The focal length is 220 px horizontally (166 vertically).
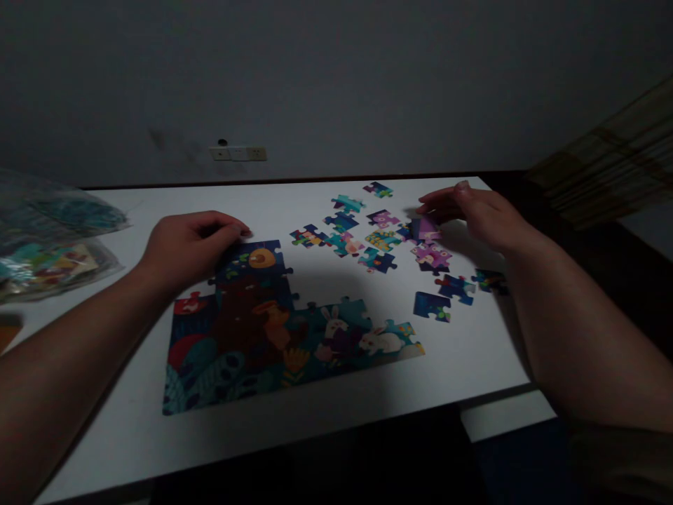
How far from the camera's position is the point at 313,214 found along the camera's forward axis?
14.04 inches

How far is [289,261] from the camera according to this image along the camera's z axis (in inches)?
11.95

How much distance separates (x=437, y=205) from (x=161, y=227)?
369mm

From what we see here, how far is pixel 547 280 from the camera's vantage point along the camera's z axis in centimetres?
24.9

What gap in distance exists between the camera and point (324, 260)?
0.31m

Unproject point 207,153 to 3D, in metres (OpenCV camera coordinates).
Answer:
(-0.606, -0.615, 0.976)

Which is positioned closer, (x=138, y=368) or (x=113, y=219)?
(x=138, y=368)

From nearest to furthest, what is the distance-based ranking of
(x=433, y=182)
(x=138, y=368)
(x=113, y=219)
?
(x=138, y=368), (x=113, y=219), (x=433, y=182)

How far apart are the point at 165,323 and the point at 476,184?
0.62 metres

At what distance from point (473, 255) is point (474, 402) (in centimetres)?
42.7

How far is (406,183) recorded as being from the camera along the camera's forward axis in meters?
0.45

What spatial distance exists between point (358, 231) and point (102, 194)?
0.43 metres

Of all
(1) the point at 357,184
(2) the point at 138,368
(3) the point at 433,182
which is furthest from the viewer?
(3) the point at 433,182

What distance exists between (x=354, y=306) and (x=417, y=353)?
9.5cm

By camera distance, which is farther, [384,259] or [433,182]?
[433,182]

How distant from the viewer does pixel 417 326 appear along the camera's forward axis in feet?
0.89

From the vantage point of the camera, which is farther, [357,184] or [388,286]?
[357,184]

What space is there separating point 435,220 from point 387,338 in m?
0.24

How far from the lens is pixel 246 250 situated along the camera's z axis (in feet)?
0.99

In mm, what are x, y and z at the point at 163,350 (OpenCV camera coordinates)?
(-181, 135, 220)

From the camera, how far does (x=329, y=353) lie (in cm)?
24.1

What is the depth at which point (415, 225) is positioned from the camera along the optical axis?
35.1 centimetres

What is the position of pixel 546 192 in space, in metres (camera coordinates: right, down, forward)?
(1.270, -0.485, 1.360)
